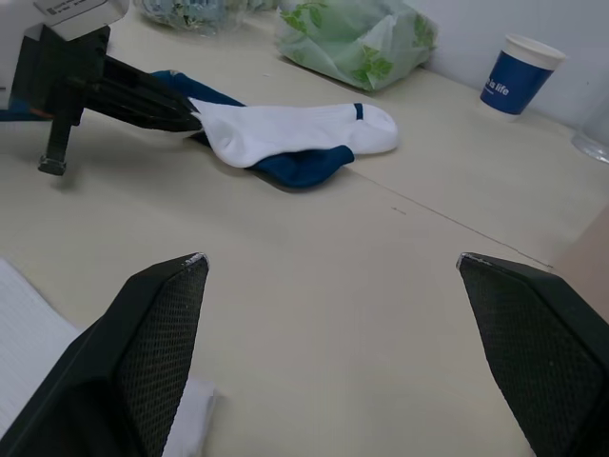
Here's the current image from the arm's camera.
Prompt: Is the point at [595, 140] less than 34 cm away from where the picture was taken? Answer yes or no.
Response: no

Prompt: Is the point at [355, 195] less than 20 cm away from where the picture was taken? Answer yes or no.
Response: no

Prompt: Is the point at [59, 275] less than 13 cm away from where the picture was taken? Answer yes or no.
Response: no

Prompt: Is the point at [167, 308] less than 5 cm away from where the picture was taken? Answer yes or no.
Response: no

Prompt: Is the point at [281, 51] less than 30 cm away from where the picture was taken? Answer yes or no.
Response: no

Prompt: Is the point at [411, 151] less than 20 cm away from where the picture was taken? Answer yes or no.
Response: no

